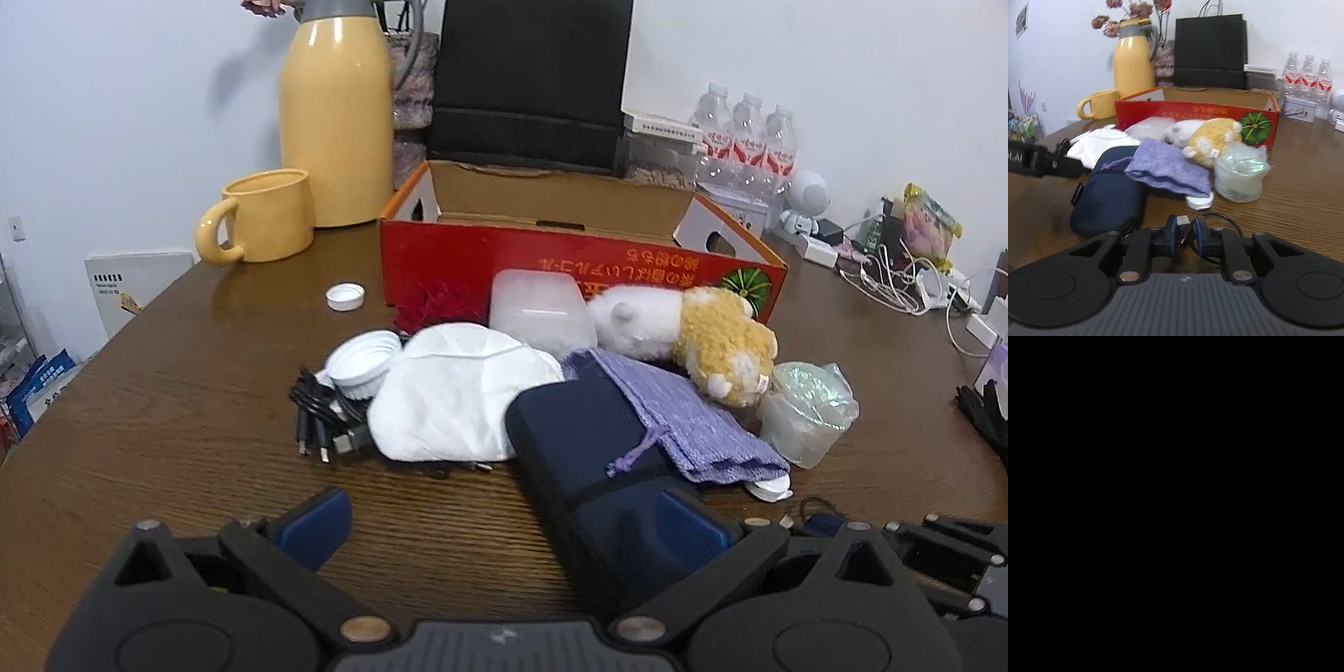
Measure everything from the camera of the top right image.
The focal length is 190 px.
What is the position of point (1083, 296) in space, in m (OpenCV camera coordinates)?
(-0.027, 0.036, 0.042)

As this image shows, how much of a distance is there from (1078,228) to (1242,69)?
602mm

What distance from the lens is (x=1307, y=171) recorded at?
249mm

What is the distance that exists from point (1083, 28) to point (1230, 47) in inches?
35.64

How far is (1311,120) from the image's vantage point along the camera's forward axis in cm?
47.7

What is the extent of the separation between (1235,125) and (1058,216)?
257mm

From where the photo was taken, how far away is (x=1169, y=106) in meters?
0.341

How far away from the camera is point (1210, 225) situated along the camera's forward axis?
0.571 feet

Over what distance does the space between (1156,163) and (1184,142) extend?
9.7 cm

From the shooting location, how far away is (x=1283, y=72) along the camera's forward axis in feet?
1.733

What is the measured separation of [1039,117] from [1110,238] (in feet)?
6.401

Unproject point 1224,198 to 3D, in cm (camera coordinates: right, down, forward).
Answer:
(5.4, 3.4, 20.7)

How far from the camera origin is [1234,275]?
0.053 m

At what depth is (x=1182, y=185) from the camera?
194 mm

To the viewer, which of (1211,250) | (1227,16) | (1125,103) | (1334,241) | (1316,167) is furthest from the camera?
(1227,16)

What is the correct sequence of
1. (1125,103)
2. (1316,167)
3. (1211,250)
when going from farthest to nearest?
(1125,103) > (1316,167) > (1211,250)

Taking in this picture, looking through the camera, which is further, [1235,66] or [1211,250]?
[1235,66]

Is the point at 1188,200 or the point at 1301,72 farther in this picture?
the point at 1301,72

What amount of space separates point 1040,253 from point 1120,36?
25.08 inches

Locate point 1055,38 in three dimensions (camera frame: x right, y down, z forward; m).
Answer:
(-0.887, -0.933, 0.947)

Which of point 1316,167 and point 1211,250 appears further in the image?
point 1316,167

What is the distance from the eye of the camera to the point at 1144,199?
205mm

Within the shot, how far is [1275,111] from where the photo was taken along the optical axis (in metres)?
0.293
